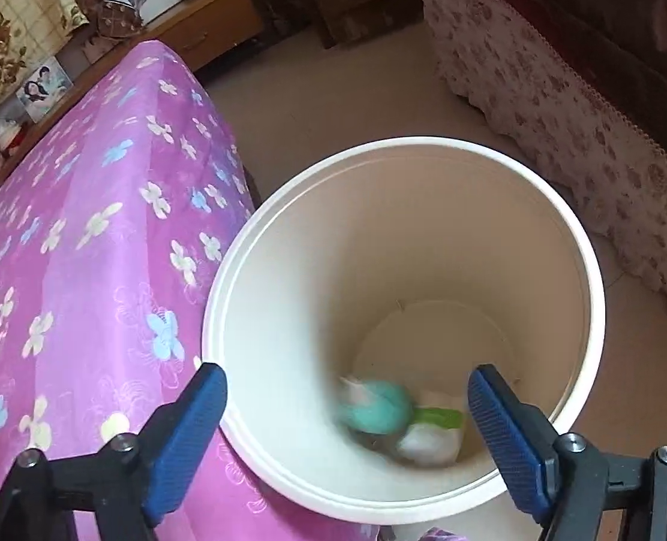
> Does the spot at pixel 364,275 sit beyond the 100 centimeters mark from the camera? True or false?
False.
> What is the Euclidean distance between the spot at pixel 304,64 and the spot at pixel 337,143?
55 centimeters.
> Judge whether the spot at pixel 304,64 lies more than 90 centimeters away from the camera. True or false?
True.
